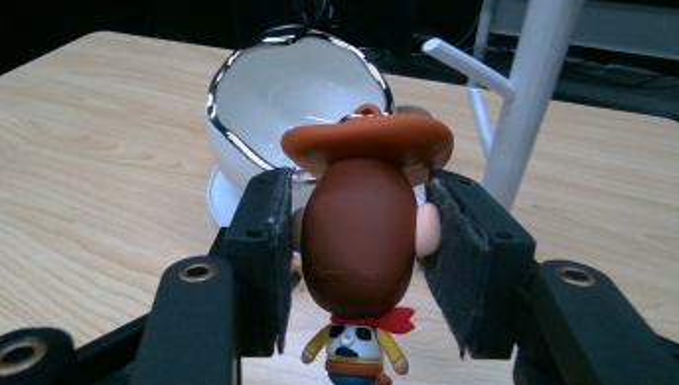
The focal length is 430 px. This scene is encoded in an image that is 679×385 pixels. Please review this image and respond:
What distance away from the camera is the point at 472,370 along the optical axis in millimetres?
242

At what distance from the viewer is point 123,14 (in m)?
1.39

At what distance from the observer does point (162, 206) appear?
354 millimetres

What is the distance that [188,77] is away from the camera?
53.2 cm

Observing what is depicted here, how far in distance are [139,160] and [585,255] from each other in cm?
38.2

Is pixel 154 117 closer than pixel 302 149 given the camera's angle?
No

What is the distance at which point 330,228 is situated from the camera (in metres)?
0.08

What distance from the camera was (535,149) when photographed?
15.39 inches

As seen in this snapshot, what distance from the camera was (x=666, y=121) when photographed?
16.41 inches

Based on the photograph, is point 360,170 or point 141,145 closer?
point 360,170

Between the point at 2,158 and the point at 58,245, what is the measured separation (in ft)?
0.56

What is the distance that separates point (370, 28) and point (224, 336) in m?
2.00

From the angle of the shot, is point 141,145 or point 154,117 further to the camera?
point 154,117

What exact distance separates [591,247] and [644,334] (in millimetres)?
284

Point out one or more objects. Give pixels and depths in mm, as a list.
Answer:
- bowl (295, 101): 349 mm
- small cowboy figurine (360, 239): 75 mm
- pole (535, 62): 186 mm

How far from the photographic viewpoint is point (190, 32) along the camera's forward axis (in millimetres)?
1615

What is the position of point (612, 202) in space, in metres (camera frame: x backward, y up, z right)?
(-0.338, -0.008, 0.211)

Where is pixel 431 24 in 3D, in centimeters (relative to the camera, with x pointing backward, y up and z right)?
(-198.7, 77.5, 42.2)
